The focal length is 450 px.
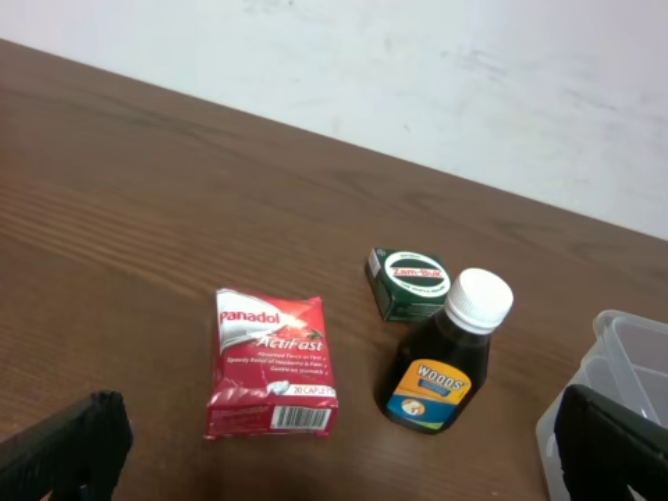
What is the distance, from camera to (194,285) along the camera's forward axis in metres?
0.335

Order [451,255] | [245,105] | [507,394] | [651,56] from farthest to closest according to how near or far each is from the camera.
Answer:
1. [245,105]
2. [651,56]
3. [451,255]
4. [507,394]

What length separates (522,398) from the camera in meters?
0.327

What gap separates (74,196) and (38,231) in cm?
5.5

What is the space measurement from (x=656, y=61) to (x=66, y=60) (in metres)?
0.742

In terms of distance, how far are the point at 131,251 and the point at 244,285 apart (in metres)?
0.092

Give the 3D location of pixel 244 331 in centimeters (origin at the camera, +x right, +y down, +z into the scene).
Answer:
(-5.3, 4.8, 26.4)

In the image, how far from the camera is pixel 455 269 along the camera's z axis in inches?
17.34

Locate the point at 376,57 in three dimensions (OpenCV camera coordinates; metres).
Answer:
(0.052, -0.238, 0.559)

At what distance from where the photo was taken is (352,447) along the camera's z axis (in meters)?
0.264

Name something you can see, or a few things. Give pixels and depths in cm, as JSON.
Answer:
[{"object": "white wall", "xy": [441, 70], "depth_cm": 55.4}, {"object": "white cap", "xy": [480, 299], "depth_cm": 22.3}, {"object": "small green box", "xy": [409, 280], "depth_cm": 35.9}, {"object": "red Panadol ActiFast pack", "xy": [270, 365], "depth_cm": 25.0}]

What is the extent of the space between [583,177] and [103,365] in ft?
1.950

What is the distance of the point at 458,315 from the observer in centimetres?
23.0

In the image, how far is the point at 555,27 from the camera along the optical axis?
50.6 cm

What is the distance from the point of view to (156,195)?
415mm

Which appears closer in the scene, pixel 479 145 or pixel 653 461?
pixel 653 461

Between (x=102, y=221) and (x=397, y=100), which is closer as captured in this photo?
(x=102, y=221)

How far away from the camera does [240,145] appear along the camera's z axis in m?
0.537
